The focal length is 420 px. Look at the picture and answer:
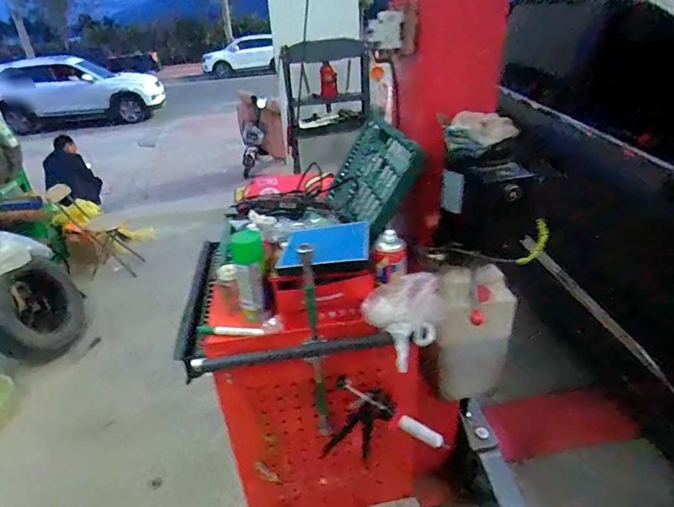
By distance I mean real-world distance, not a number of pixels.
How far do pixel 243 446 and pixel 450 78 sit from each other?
96.7cm

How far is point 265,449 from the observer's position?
39.07 inches

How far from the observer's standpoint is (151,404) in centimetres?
199.4

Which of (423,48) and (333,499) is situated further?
(333,499)

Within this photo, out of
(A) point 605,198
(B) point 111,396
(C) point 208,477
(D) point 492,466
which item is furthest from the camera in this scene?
(B) point 111,396

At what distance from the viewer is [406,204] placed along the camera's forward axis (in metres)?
1.051

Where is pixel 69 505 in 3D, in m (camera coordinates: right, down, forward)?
(-1.014, 0.954, 1.553)

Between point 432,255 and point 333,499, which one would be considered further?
point 333,499

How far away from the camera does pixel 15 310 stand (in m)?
2.222

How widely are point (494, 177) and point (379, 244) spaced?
0.854ft

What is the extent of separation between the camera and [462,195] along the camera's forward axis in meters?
0.922

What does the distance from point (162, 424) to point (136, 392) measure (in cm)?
19.9

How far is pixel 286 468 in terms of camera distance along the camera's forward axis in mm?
1055

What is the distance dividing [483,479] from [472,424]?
0.588 ft

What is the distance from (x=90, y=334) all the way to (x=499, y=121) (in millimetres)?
2594

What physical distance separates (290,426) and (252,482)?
22.3 centimetres

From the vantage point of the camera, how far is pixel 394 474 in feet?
3.576

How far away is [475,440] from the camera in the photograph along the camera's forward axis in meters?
1.545

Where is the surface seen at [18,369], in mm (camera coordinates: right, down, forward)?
(-1700, 619, 2178)

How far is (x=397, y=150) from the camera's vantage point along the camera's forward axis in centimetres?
104.5

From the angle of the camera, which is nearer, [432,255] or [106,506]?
[432,255]

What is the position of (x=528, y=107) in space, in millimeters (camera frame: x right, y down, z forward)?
(376, -286, 827)

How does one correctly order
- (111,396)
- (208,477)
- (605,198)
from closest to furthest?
(605,198) → (208,477) → (111,396)
